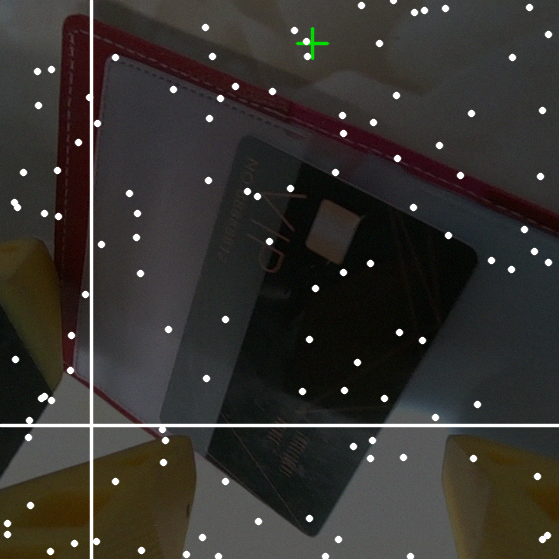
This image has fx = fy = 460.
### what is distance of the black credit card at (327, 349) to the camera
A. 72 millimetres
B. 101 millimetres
B

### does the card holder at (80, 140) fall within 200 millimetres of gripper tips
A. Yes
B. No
A

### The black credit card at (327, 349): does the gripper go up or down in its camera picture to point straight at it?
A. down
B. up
B

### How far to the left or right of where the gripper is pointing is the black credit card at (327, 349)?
2 millimetres right

